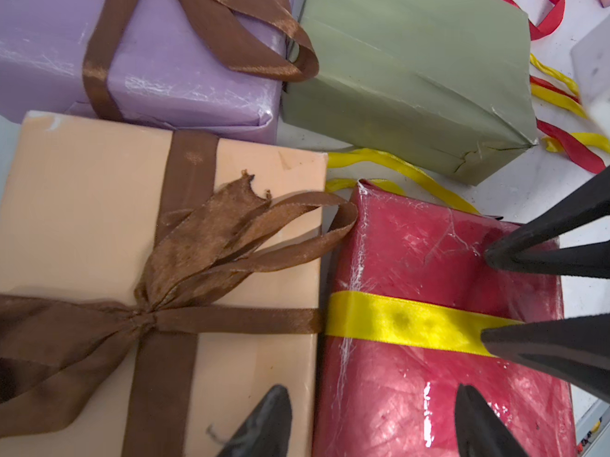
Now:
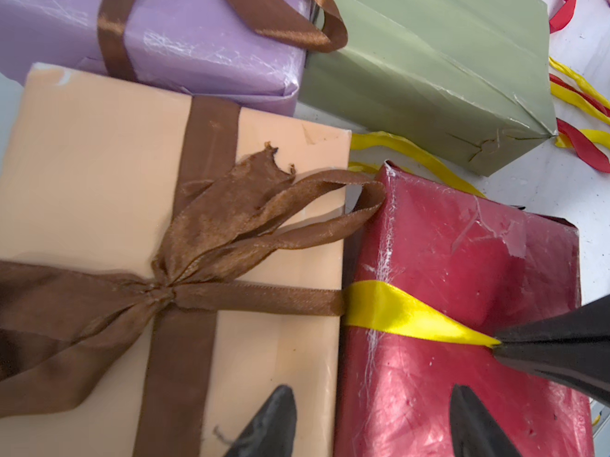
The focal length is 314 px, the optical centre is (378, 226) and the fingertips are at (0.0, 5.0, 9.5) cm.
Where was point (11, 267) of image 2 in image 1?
[7, 300]
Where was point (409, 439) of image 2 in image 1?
[383, 450]
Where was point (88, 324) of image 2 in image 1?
[76, 350]
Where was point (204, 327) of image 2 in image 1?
[185, 349]
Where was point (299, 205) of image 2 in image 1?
[275, 228]
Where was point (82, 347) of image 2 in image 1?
[71, 371]
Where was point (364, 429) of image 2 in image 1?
[336, 440]
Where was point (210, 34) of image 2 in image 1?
[187, 73]
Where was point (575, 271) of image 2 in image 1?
[555, 277]
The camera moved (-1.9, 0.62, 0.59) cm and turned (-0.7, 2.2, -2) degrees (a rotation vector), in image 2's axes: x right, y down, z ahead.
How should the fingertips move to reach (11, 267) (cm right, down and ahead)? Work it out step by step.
In image 1: (7, 300)
Lens distortion: small
Corrected for the turn = (7, 300) rotated by (0.7, -2.2, 2) degrees = (-25, 286)
Parallax in x = -25 − 11 = -36 px
Pixels from centre = -25 − 378 = -403 px
Depth = (focal length × move right − pixels from centre × move ahead) ÷ parallax = (314 × (-1.9) − (-403) × 0.59) ÷ (-36) = (-596.6 − (-237.77)) ÷ (-36) = -358.83 ÷ (-36) = 10.0 cm
Right of the camera = (x − centre x) × depth ÷ focal length = (11 − 378) × 10.0 ÷ 314 = -11.7 cm
Down from the camera = (y − centre y) × depth ÷ focal length = (267 − 226) × 10.0 ÷ 314 = 1.3 cm
Offset = (right, down, depth) − fingertips = (-11.7, 1.3, 10.0) − (0.0, 5.0, 9.5) = (-11.7, -3.7, 0.5) cm
If I closed now, would that point be between the fingertips? no
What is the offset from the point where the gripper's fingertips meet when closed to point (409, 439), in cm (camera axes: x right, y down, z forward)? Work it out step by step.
In image 1: (383, 450)
Lens distortion: small
Corrected for the turn = (383, 450) rotated by (0.7, -2.2, 2) degrees = (363, 444)
Parallax in x = 363 − 409 = -46 px
Pixels from centre = 363 − 378 = -15 px
Depth = (focal length × move right − pixels from centre × move ahead) ÷ parallax = (314 × (-1.9) − (-15) × 0.59) ÷ (-46) = (-596.6 − (-8.85)) ÷ (-46) = -587.75 ÷ (-46) = 12.8 cm
Right of the camera ≈ 1.3 cm
Down from the camera ≈ 8.2 cm
Offset = (right, down, depth) − fingertips = (1.3, 8.2, 12.8) − (0.0, 5.0, 9.5) = (1.3, 3.2, 3.3) cm
If I closed now, would that point be between the fingertips? no
